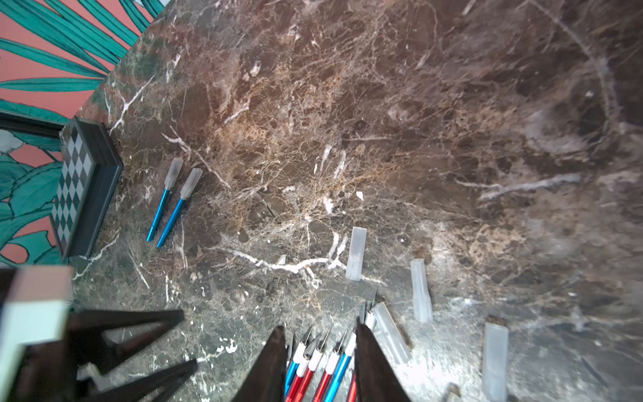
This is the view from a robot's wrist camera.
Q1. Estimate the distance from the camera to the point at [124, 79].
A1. 15.7 inches

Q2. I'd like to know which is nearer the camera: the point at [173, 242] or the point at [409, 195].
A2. the point at [409, 195]

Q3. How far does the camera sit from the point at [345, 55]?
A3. 7.7 inches

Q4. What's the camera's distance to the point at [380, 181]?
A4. 7.2 inches

